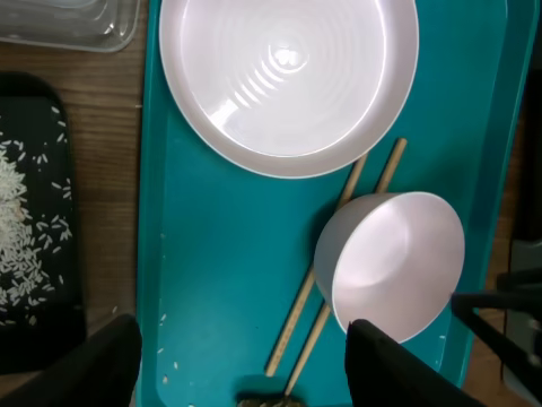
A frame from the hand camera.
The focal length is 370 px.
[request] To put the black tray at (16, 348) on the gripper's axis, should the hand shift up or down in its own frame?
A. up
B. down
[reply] B. down
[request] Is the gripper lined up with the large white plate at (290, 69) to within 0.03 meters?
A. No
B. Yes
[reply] A. No
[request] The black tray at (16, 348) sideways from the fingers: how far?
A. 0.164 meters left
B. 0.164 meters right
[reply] A. 0.164 meters left
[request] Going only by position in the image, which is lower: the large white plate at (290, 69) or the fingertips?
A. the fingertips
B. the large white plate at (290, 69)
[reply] A. the fingertips
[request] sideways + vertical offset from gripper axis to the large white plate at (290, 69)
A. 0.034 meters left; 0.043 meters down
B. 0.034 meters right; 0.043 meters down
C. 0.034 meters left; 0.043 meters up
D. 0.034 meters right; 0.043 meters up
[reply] D. 0.034 meters right; 0.043 meters up
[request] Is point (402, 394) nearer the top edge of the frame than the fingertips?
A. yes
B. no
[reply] B. no
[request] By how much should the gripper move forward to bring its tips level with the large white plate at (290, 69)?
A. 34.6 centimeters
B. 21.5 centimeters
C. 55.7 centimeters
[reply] B. 21.5 centimeters
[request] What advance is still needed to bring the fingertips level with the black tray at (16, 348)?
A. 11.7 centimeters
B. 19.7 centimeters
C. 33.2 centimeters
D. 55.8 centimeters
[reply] A. 11.7 centimeters
